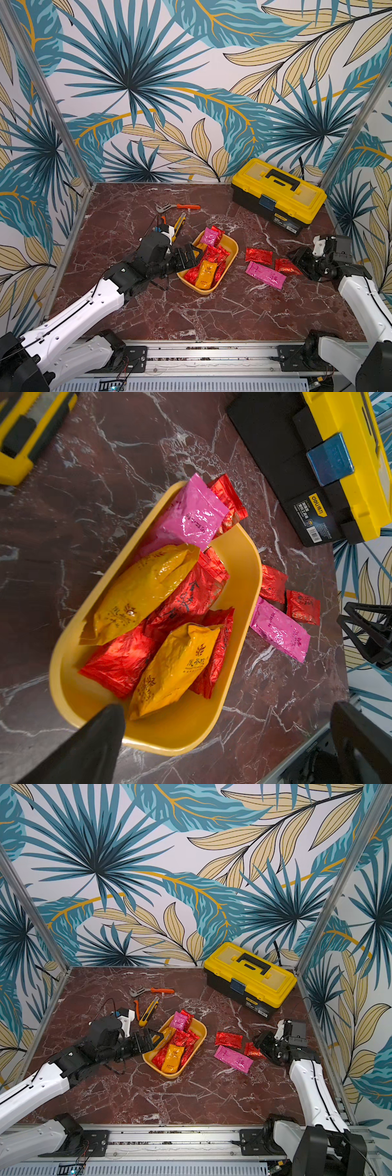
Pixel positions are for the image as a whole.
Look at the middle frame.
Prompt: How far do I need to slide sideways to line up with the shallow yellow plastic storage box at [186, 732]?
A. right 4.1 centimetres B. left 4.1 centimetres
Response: B.

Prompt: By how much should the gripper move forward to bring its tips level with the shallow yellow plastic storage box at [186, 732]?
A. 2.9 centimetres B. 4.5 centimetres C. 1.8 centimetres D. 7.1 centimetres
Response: D.

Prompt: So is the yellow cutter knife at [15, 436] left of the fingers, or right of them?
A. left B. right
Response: A.

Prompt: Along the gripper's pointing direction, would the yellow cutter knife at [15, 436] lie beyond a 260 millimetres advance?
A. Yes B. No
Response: B.

